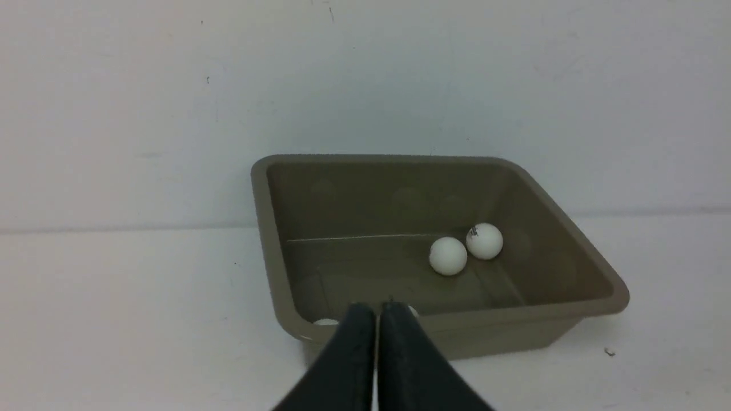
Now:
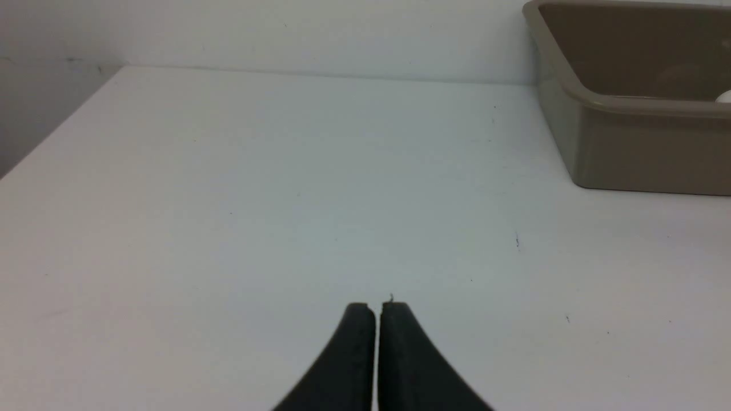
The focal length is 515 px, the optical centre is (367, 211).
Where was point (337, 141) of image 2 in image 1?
[48, 360]
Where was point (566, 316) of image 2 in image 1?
out of view
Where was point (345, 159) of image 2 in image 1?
[55, 390]
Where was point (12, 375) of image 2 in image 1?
out of view
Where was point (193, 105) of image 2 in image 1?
out of view
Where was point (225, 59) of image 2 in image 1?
out of view
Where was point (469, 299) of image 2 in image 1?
out of view
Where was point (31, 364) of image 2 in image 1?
out of view
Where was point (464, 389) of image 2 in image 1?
on the gripper
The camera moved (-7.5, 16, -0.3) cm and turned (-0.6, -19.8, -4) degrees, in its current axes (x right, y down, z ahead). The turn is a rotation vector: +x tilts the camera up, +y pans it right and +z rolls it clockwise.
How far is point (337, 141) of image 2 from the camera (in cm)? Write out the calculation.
Match in image 1: (48, 360)
Lens distortion: small
Without the rotation = (48, 360) rotated by (0.6, 19.8, 4) degrees = (250, 321)
Parallax in y = 321 - 141 = 180 px
Pixels from centre = 321 - 211 = 110 px
Depth = (focal length * move down - pixels from centre * move ahead) / parallax = (515 * 16 - 110 * (-0.3)) / 180 = (8240 - (-33)) / 180 = 8273 / 180 = 46.0 cm
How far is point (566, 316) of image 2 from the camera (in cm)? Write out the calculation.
Match in image 1: out of view, so can't triangulate
Depth by eye ~ 31.5 cm
